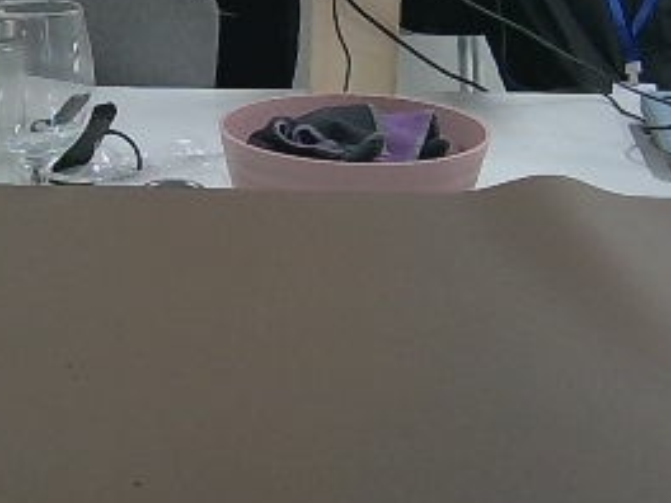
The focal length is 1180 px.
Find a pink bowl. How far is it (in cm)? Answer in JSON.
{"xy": [252, 168], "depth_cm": 80.4}
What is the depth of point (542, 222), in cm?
64.6
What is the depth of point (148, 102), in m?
1.327
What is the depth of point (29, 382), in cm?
46.7
